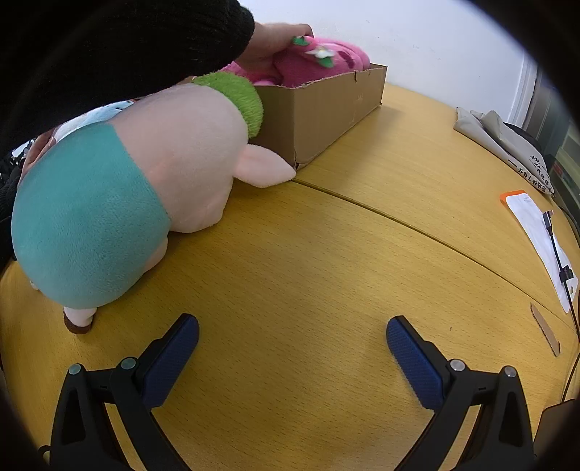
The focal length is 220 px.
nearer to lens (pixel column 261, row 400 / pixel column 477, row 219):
pixel column 261, row 400
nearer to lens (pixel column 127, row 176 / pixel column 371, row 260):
pixel column 127, row 176
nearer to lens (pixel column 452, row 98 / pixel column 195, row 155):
pixel column 195, row 155
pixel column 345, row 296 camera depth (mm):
122
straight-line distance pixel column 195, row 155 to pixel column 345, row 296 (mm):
110
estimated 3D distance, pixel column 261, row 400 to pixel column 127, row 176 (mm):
120
